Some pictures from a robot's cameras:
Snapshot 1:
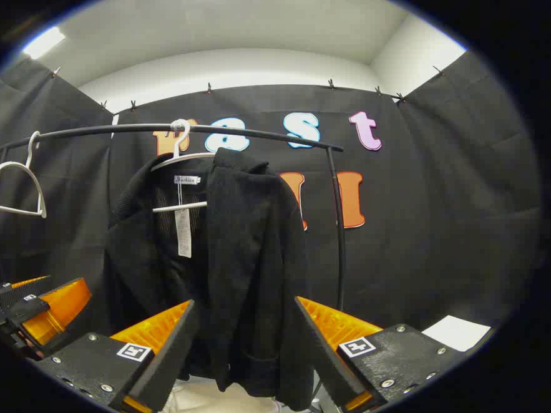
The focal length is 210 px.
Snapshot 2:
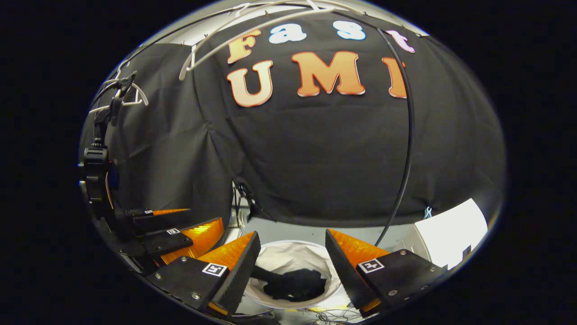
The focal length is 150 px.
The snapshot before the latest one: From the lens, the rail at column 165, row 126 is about 335 mm away.
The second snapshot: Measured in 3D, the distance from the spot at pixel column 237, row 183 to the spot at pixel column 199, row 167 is 312 mm.
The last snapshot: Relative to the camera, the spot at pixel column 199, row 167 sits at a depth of 804 mm.
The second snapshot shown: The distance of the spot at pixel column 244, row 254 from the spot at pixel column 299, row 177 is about 801 mm.
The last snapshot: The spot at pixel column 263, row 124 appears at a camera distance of 777 mm.
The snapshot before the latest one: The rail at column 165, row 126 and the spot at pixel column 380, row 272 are 1127 mm apart.
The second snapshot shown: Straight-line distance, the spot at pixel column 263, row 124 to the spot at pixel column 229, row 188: 587 mm.
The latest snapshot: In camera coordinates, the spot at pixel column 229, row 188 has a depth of 995 mm.
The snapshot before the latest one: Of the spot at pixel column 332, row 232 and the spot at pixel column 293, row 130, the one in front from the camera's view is the spot at pixel column 332, row 232.
